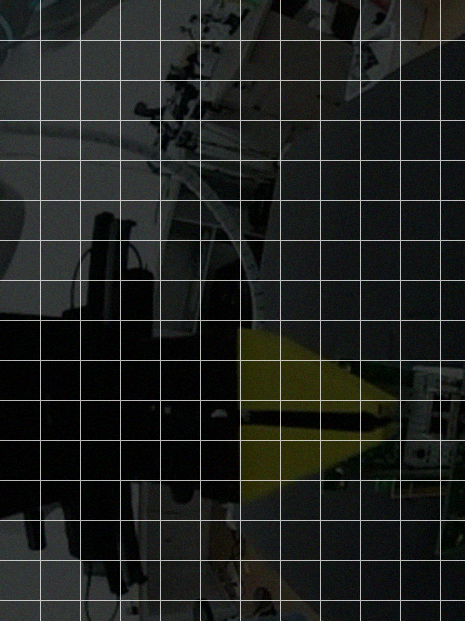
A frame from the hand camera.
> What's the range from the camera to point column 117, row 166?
Estimated at 2965 millimetres.
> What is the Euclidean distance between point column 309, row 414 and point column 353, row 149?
It comes to 507 millimetres.
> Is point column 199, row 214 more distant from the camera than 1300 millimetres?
yes
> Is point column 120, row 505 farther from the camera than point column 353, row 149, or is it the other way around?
Point column 353, row 149 is deeper.
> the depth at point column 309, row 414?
Looks like 102 millimetres.
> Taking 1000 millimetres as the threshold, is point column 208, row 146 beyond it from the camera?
yes
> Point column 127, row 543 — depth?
140 millimetres, roughly.
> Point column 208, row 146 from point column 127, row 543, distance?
It comes to 2701 millimetres.
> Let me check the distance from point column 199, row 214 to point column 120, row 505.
2826 millimetres or so.
